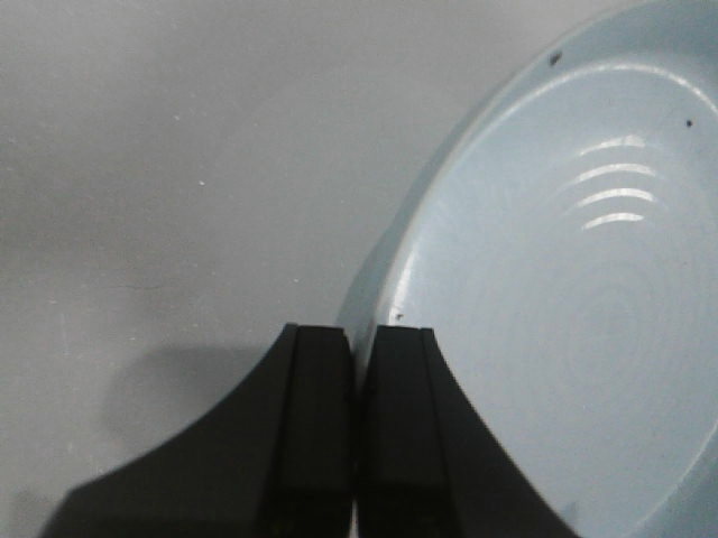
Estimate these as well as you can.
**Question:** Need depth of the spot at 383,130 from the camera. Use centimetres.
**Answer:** About 19.6 cm

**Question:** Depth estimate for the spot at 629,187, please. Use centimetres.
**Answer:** About 16.2 cm

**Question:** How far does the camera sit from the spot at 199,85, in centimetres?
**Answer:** About 16.7 cm

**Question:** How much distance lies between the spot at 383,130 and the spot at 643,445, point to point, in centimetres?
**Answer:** About 13.7 cm

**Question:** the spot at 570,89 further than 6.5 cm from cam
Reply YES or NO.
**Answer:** YES

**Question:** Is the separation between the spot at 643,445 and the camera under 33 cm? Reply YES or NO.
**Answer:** YES

